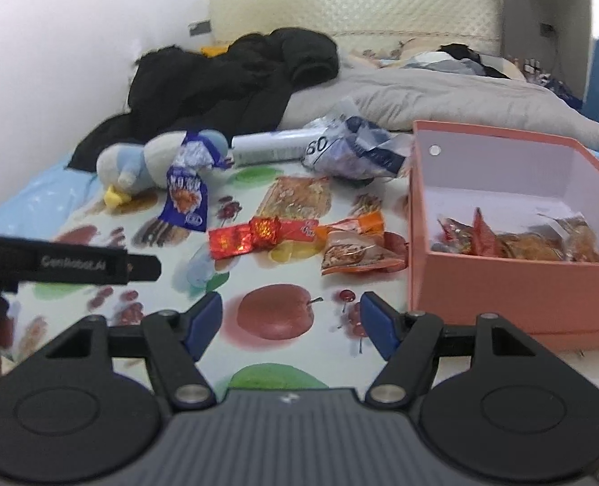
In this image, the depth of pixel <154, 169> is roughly 53.0 centimetres.
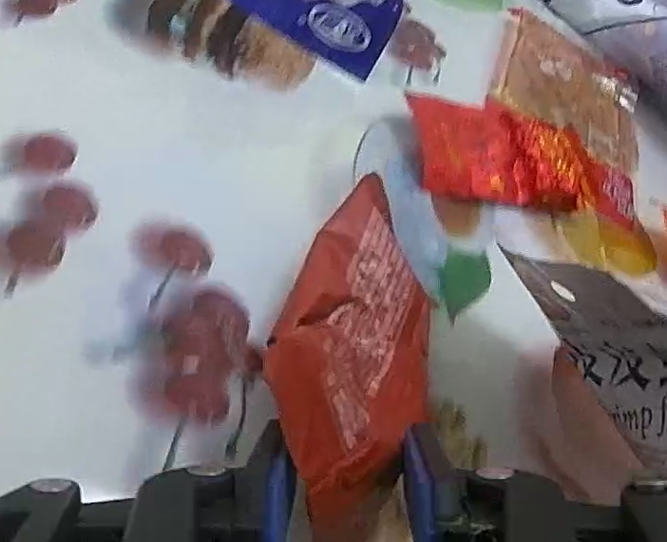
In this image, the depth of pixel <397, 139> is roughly 31.3 centimetres.
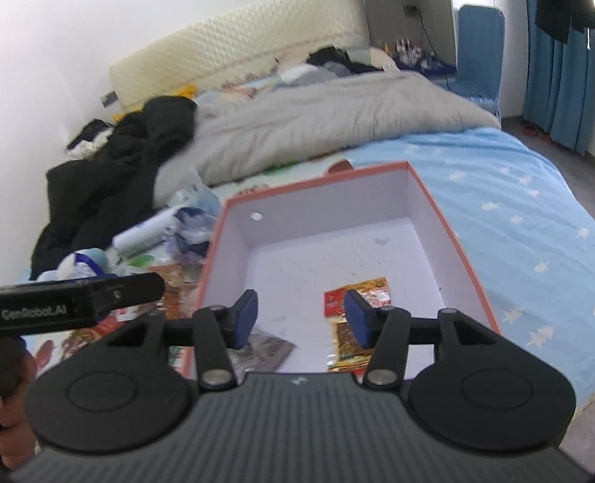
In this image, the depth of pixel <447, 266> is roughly 30.6 centimetres.
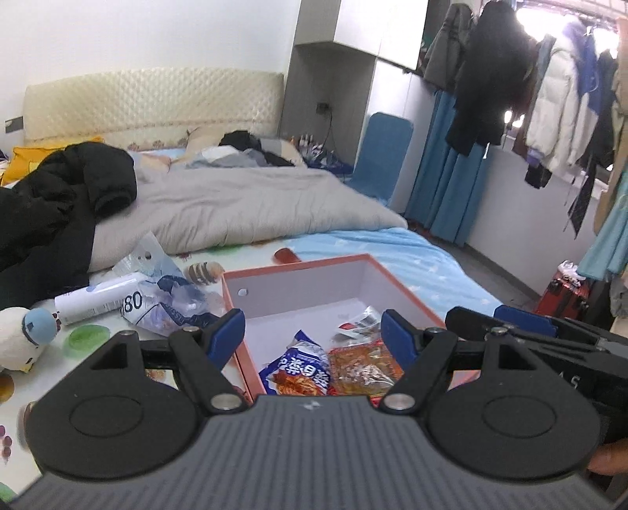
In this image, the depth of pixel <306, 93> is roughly 191.6 centimetres.
